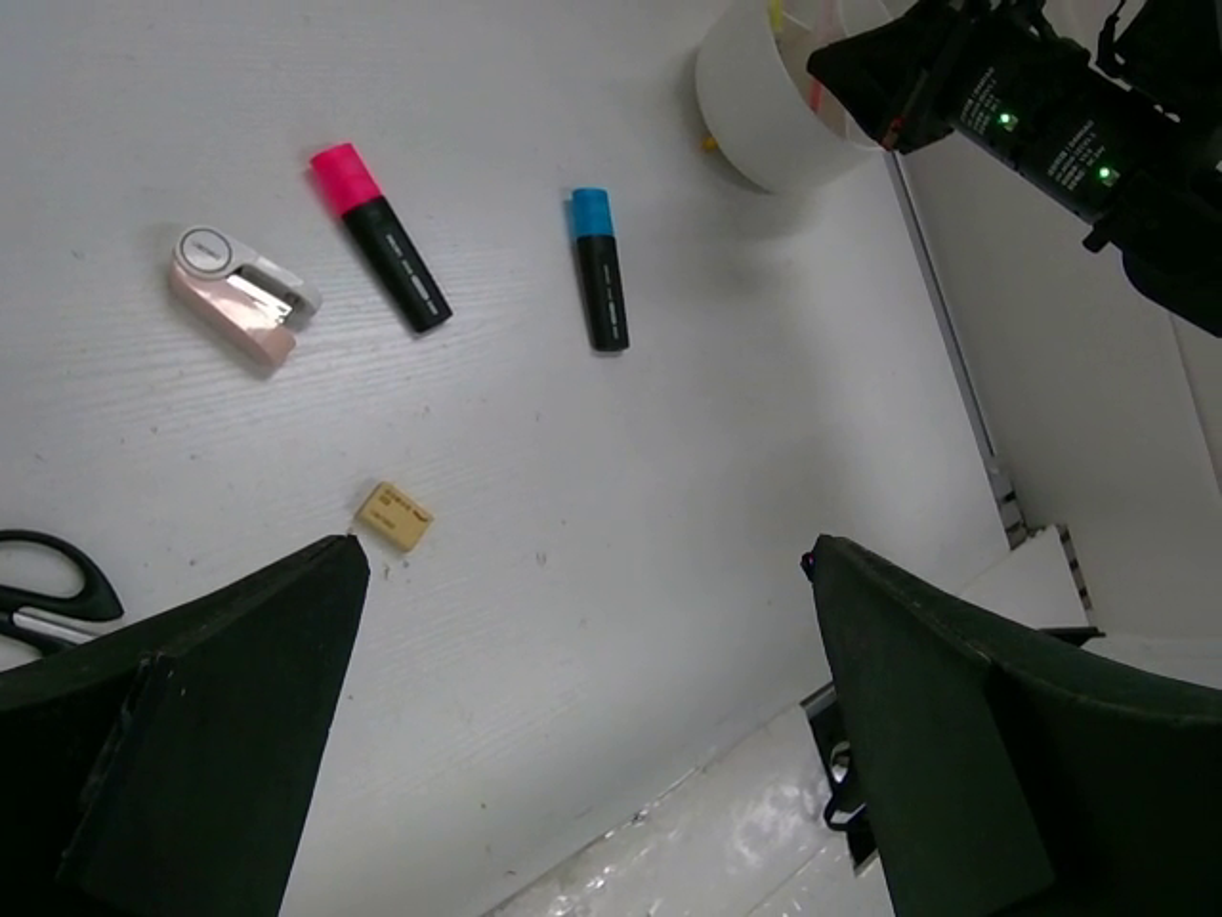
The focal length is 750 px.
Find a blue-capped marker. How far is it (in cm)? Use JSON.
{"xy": [592, 205], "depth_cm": 47.7}
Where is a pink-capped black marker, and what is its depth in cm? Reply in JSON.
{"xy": [350, 190], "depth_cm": 39.0}
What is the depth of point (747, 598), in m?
0.511
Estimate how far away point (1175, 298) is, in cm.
34.6
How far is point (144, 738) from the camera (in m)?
0.082
